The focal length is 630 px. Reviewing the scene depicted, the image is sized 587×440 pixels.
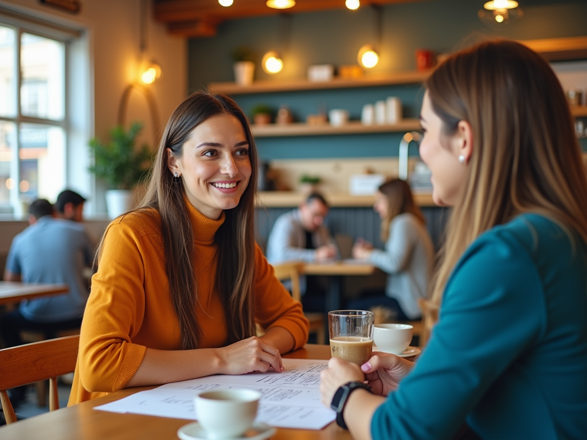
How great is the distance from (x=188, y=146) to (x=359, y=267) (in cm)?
292

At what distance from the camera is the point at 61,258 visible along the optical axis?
398 cm

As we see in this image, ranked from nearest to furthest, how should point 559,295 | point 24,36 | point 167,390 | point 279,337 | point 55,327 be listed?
point 559,295 < point 167,390 < point 279,337 < point 55,327 < point 24,36

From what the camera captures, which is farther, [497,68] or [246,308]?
[246,308]

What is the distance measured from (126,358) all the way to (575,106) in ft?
17.6

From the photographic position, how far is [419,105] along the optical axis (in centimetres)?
611

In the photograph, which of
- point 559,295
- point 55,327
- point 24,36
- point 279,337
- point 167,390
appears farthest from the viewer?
point 24,36

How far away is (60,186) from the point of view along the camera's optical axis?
224 inches

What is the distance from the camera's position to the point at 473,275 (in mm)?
860

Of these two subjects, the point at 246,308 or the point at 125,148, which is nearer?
the point at 246,308

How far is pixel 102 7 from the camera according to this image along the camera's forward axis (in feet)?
19.3

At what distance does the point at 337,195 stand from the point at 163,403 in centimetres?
528

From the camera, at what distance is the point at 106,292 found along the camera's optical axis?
1.36m

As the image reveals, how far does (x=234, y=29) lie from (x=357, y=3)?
4.72 metres

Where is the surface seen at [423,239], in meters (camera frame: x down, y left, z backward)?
(0.13, -0.90, -4.36)

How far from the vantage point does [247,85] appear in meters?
6.62

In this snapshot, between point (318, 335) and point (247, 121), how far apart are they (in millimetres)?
2987

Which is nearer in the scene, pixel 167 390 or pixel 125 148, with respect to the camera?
pixel 167 390

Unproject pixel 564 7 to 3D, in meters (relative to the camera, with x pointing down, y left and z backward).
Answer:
(-1.98, -2.53, -5.88)

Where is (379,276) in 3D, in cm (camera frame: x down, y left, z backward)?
(56, -85, -621)

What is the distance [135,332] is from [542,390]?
91 centimetres

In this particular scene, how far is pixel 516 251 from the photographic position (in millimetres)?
852

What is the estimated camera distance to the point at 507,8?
3805mm
